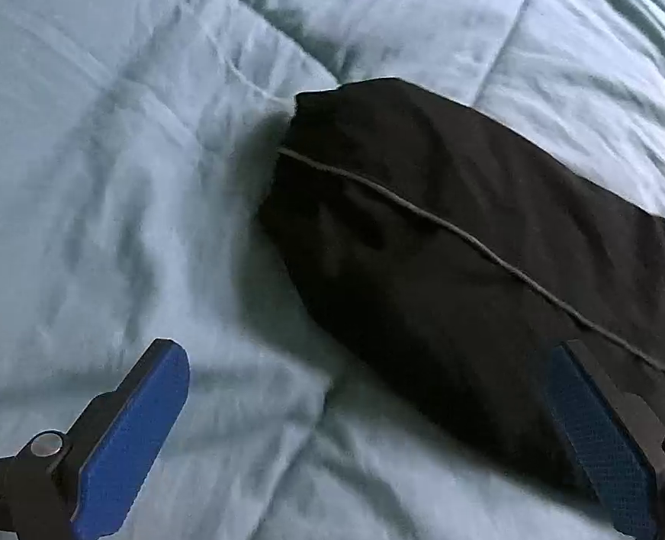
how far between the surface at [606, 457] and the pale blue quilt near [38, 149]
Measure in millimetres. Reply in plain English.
From the surface at [606, 457] to the pale blue quilt near [38, 149] it is 233mm.

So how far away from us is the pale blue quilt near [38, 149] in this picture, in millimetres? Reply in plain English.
The camera depth at the pale blue quilt near [38, 149] is 179mm.

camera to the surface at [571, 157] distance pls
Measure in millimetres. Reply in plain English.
Relative to the camera, the surface at [571, 157] sits at a depth of 291mm.

